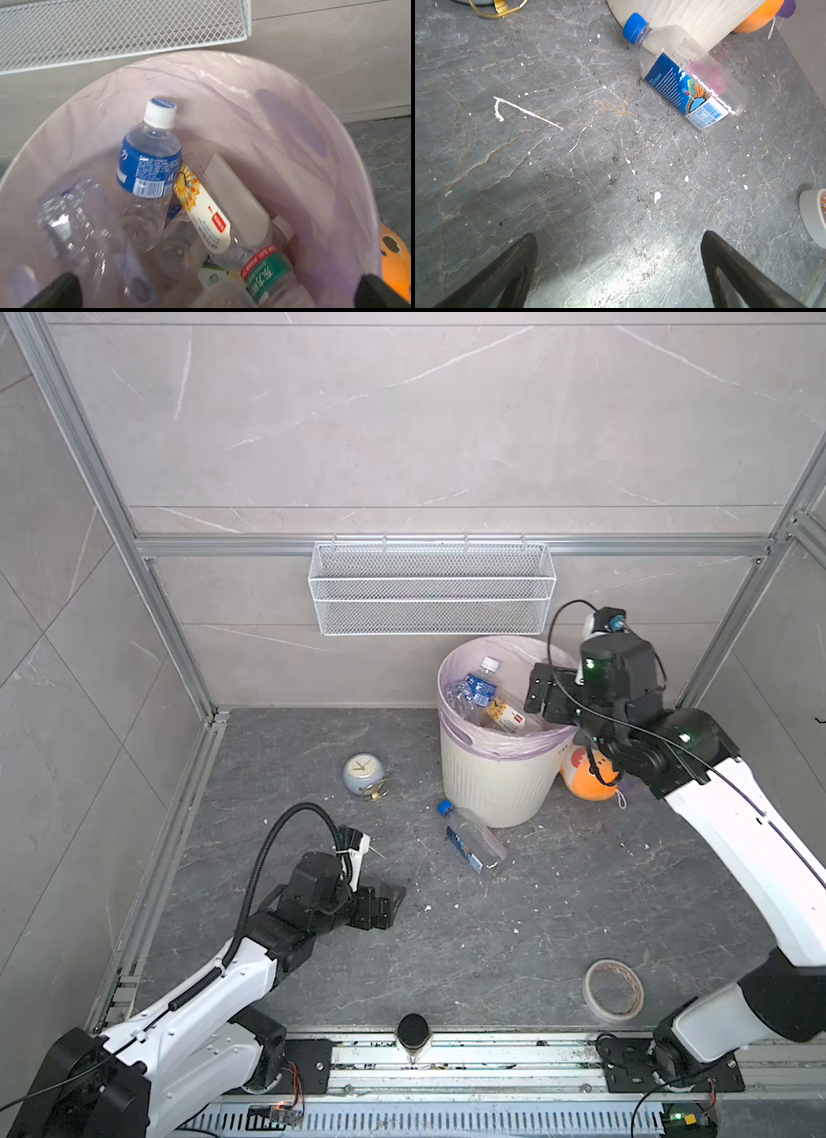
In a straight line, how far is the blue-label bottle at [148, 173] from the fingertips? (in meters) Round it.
The blue-label bottle at [148, 173] lies roughly 0.20 m from the fingertips.
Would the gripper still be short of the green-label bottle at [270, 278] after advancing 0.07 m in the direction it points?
yep
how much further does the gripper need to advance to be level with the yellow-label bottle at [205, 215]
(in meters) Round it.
Counting only the direction the gripper points, the yellow-label bottle at [205, 215] is ahead of the jaw tips by 0.16 m.
